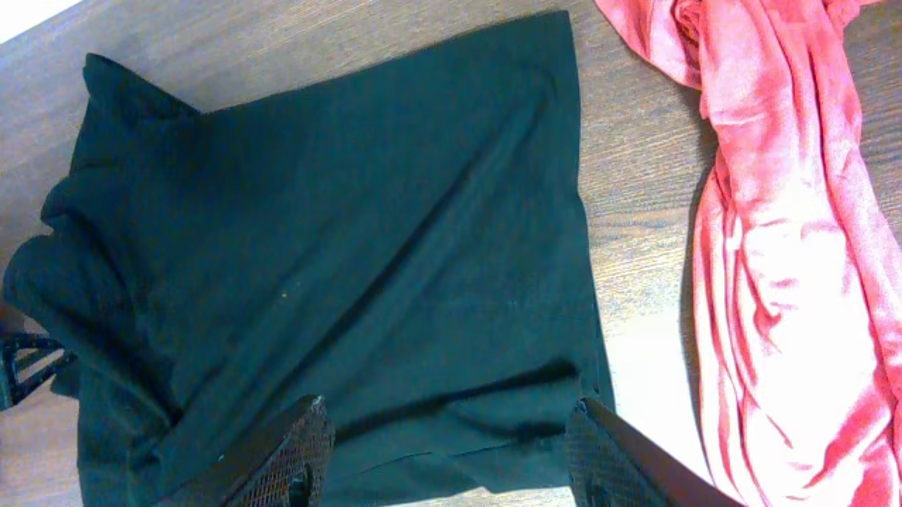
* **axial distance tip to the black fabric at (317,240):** 321 millimetres
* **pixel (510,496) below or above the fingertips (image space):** below
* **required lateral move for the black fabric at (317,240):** left
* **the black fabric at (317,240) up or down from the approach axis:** down
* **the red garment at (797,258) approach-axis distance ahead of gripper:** 220 millimetres
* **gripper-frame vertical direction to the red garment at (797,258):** down
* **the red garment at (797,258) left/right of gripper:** right
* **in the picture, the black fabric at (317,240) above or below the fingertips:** above
